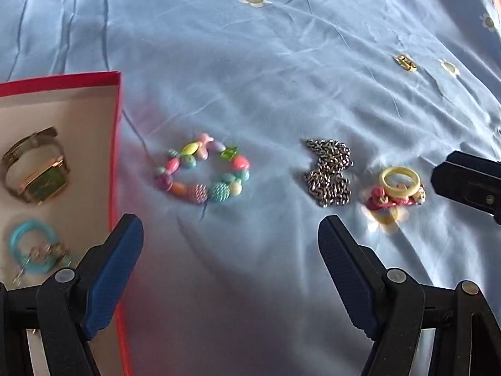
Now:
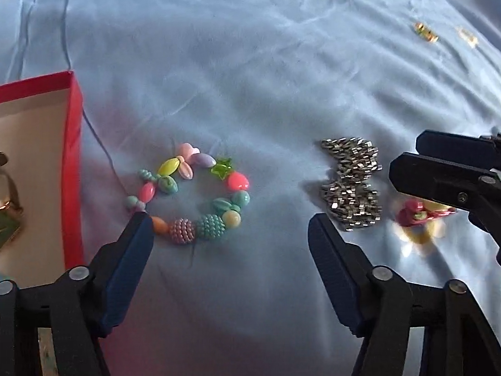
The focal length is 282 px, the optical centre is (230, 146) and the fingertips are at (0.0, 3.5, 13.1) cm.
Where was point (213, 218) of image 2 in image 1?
[222, 186]
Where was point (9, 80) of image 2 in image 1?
[52, 75]
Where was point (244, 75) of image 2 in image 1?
[251, 89]
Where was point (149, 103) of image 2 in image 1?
[176, 103]
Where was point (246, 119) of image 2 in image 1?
[250, 120]
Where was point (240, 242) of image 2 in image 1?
[240, 205]
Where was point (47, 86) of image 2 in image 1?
[96, 81]
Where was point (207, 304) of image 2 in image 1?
[213, 246]
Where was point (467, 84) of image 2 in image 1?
[439, 106]
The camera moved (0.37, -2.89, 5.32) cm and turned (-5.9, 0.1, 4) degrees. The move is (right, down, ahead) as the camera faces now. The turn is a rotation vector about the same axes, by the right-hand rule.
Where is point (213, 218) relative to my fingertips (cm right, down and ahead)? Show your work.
Match in image 1: (222, 186)
Lens distortion: small
With the camera's turn undone = (222, 186) rotated by (5.9, -0.1, -4) degrees = (223, 157)
Shift in y = 157 − 218 = -61 px
Pixels from centre = 157 − 146 = 11 px
Depth = (focal length × move down − pixels from centre × move ahead) / shift = (282 × (-2.89) − 11 × 5.32) / (-61) = (-814.98 − 58.52) / (-61) = -873.5 / (-61) = 14.3 cm
Right of the camera = (x − centre x) × depth / focal length = (213 − 230) × 14.3 / 282 = -0.9 cm
Down from the camera = (y − centre y) × depth / focal length = (218 − 146) × 14.3 / 282 = 3.7 cm
From the fingertips = (right, down, depth) − fingertips = (-0.9, 3.7, 14.3) − (0.0, 3.5, 13.1) = (-0.9, 0.2, 1.2) cm
Is that point where the fingertips would close? maybe
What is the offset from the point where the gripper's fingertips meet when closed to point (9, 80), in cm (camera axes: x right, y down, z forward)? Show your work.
Match in image 1: (52, 75)
Lens distortion: too large to triangulate
Estimated depth ≈ 20.0 cm
Right of the camera ≈ -20.9 cm
Down from the camera ≈ -6.2 cm
From the fingertips = (right, down, depth) − fingertips = (-20.9, -6.2, 20.0) − (0.0, 3.5, 13.1) = (-20.9, -9.7, 6.9) cm
Is that point where the fingertips would close? no
